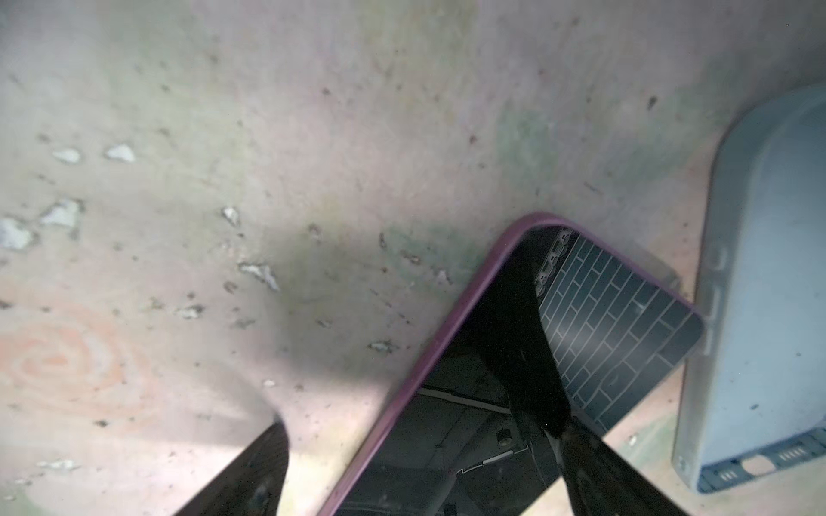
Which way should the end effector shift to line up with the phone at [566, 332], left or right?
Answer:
Right
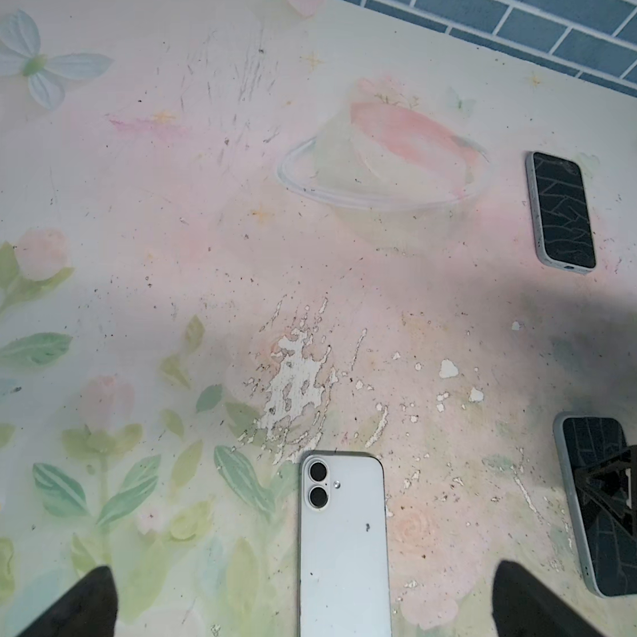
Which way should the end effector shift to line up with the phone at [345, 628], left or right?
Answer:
Right
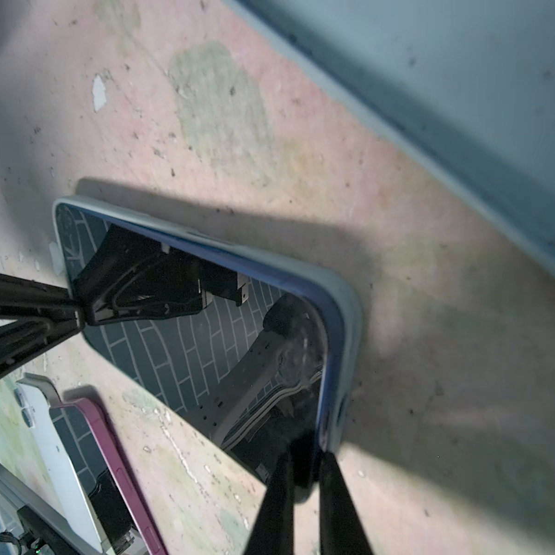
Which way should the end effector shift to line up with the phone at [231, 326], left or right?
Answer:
Left
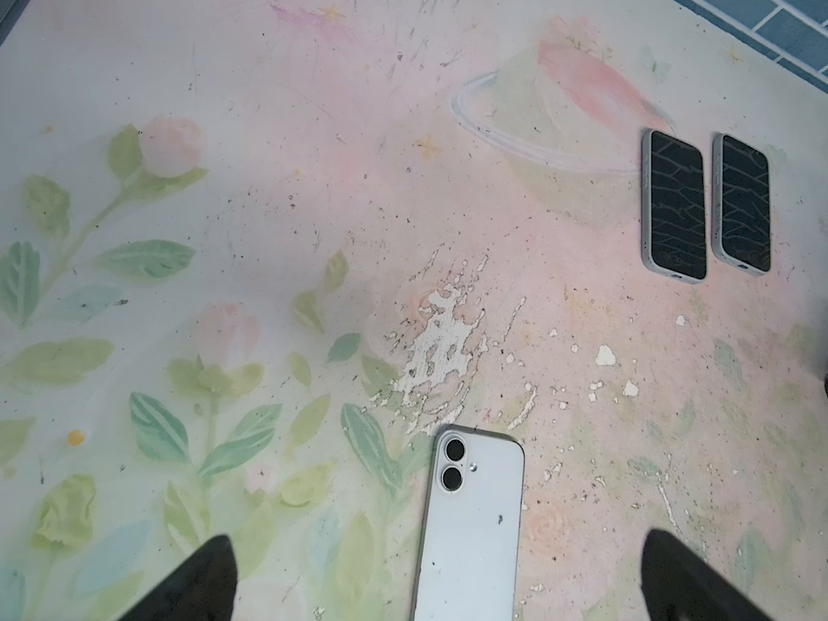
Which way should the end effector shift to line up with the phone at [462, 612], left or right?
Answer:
Right
